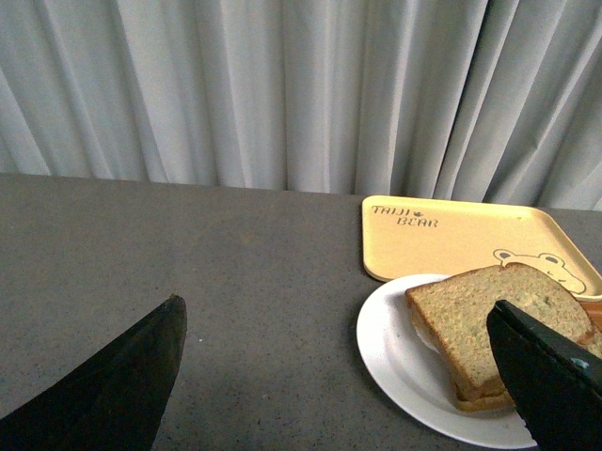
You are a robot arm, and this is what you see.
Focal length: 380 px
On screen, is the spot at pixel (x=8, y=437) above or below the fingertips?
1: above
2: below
2
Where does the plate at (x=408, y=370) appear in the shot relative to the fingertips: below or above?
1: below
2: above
1
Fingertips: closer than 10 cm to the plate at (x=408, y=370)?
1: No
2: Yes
1
